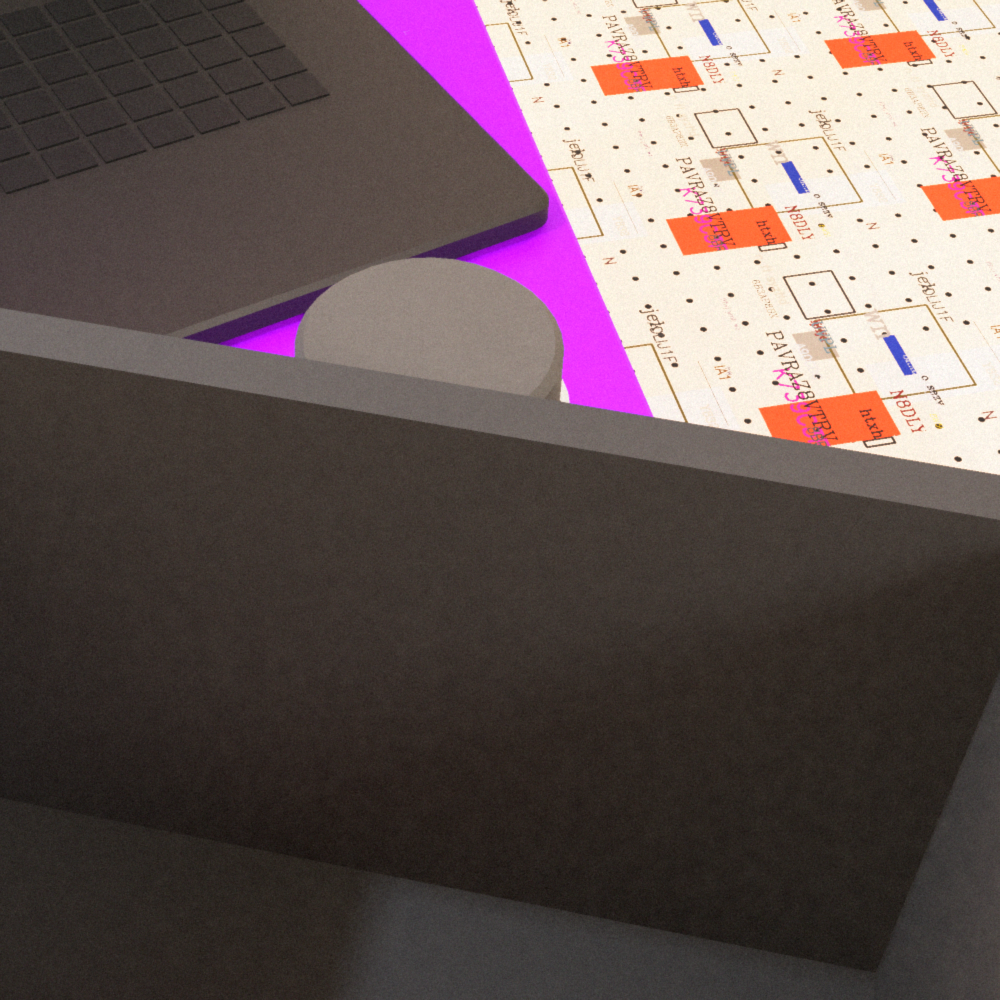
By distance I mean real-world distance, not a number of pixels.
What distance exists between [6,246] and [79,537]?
0.263 metres

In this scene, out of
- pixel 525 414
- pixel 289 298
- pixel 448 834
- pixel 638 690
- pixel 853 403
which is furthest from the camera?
pixel 853 403

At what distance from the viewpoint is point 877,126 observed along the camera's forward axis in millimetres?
1761

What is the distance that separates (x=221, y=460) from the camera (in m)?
0.340

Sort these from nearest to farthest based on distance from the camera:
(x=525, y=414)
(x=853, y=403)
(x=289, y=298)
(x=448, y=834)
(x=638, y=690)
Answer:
(x=525, y=414)
(x=638, y=690)
(x=448, y=834)
(x=289, y=298)
(x=853, y=403)

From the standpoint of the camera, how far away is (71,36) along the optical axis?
0.686 m

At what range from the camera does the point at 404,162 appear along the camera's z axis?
0.639 metres

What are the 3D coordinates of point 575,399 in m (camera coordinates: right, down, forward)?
(0.025, -0.033, 0.574)

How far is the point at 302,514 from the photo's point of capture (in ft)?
1.138

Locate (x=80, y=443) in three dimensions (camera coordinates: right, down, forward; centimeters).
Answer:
(-8.4, -1.1, 34.5)

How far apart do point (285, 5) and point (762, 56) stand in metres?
1.221

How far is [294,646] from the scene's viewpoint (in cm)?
38.0

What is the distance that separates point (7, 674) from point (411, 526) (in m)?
0.127

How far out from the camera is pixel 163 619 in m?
0.383

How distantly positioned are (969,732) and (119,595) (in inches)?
7.25

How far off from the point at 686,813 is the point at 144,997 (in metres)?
0.140

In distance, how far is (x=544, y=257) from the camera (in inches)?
24.53

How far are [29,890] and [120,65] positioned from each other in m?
0.360

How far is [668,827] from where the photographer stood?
402 mm

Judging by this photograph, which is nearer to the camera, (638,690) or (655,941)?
(638,690)

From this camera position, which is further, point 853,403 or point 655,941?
point 853,403

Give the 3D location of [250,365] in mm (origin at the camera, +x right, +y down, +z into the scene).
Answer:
(-48, -26, 329)
